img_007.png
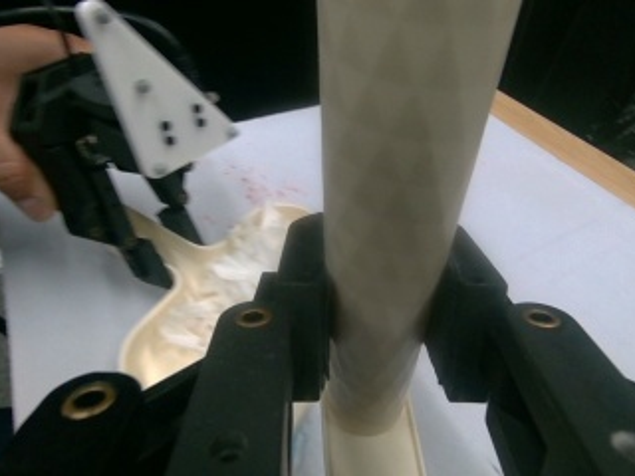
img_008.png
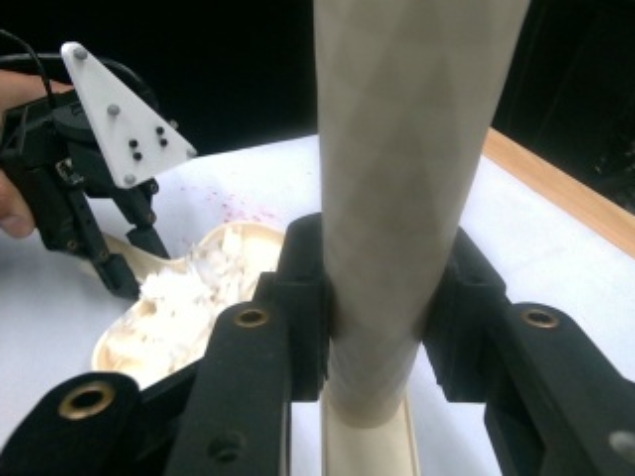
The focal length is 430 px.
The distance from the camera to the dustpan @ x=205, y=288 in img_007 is 28.4 cm.
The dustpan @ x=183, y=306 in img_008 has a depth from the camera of 30.5 cm.
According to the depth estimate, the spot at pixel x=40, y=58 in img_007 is 21.8 cm from the camera.
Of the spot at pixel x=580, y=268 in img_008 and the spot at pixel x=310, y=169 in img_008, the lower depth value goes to the spot at pixel x=580, y=268 in img_008.
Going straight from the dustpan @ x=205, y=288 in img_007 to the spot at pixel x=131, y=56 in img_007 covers 15.3 cm.
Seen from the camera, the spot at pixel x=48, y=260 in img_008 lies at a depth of 34.4 cm.
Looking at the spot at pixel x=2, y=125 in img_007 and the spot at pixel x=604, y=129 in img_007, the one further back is the spot at pixel x=604, y=129 in img_007.
